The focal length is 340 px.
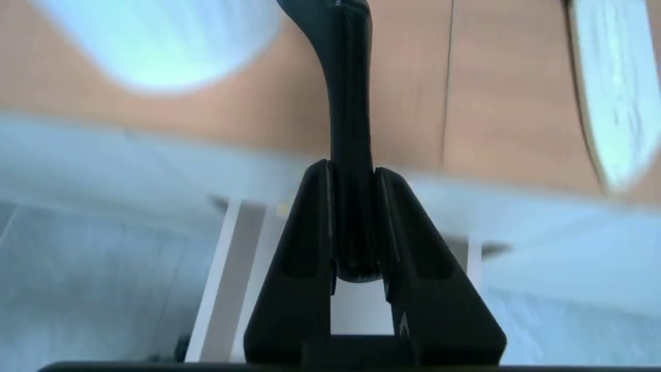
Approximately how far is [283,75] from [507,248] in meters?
0.39

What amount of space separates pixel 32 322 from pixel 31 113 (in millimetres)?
1056

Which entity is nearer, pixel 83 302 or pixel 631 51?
pixel 631 51

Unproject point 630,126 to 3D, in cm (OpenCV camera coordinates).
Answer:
(21.6, -4.3, 24.0)

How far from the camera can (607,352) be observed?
869 millimetres

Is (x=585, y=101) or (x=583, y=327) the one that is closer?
(x=585, y=101)

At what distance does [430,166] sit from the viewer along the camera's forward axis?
236 mm

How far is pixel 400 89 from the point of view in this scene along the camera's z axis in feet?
0.85

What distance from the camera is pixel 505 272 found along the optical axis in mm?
610

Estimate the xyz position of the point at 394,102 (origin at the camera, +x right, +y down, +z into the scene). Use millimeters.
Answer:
(48, -62, 253)

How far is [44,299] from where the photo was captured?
987 millimetres

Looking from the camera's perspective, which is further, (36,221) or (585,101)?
(36,221)

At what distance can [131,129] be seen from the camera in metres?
0.25

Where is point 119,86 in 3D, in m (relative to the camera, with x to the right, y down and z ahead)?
(-0.163, -0.078, 0.261)

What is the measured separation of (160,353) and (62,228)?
51.4cm

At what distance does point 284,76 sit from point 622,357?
1.12m

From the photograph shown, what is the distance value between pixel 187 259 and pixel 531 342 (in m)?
0.99

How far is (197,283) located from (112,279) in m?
0.26

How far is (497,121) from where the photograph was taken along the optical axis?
0.811ft

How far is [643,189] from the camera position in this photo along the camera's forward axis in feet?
0.76

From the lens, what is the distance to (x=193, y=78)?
0.25 m
